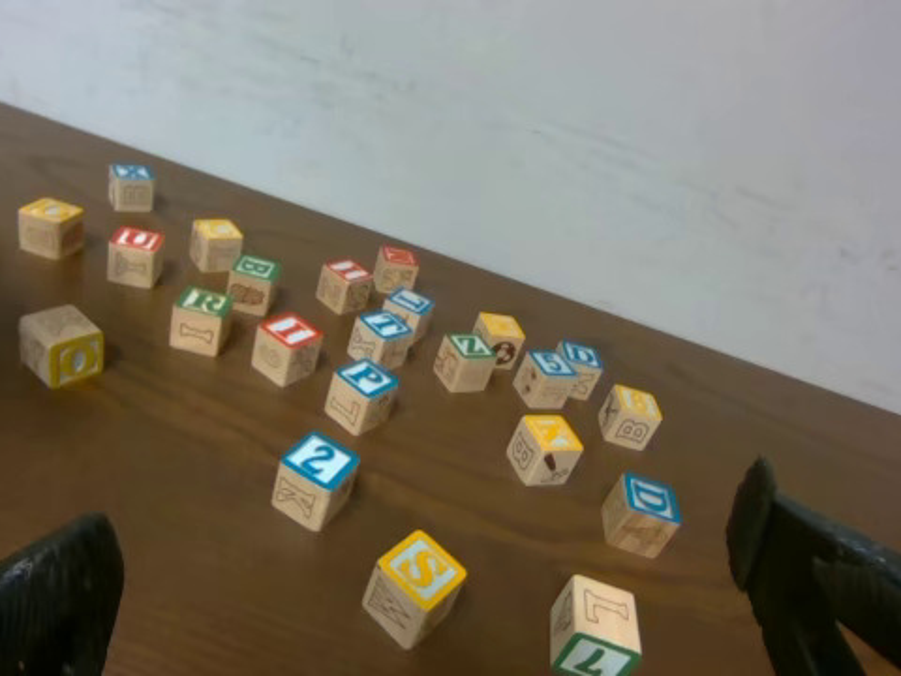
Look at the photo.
Input: how far do the fingers have to go forward to get to the cube at 318,466
I need it in mm.
Output: 165 millimeters
Input: how far do the fingers have to go forward to get to the block at 417,575
I need it in mm.
Output: 117 millimeters
Input: Do we move right or left to line up with the cube at 318,466?
Output: left
Input: Seen from my wrist camera, is the block at 417,575 above or below my line, and how far, in mm?
Output: 125 millimeters down
